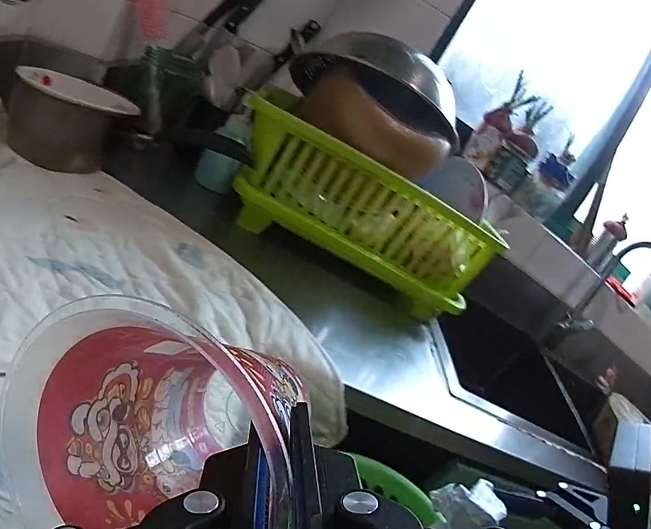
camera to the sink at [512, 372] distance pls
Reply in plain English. Estimated at 98.3 cm.
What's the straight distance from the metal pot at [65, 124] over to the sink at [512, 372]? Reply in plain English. My estimate is 103.4 cm.
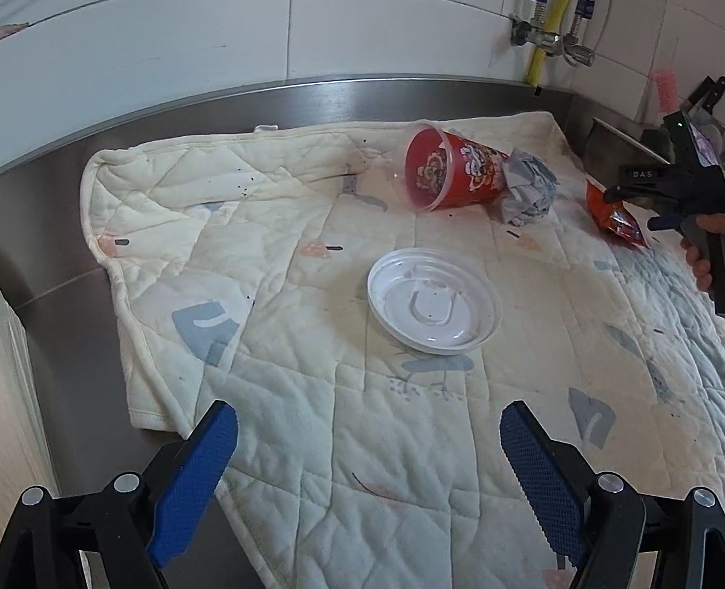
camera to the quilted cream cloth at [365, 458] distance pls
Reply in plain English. Estimated at 18.0 cm.
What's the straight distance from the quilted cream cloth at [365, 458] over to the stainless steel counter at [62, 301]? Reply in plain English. My estimate is 28.0 cm.
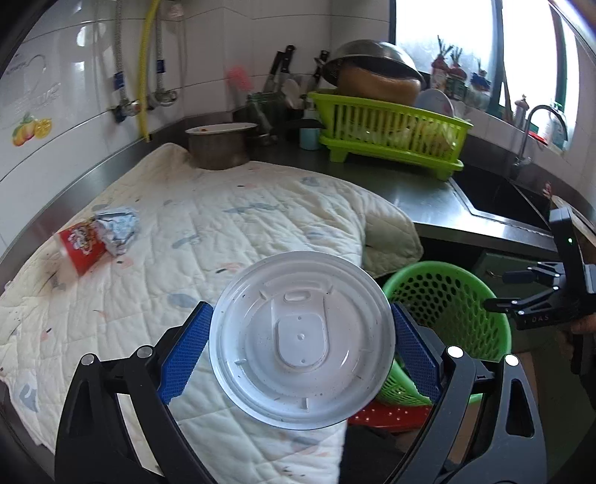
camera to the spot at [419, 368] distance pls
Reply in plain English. Estimated at 7.2 cm.
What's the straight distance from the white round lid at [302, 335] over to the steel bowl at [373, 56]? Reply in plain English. My estimate is 54.6 cm.
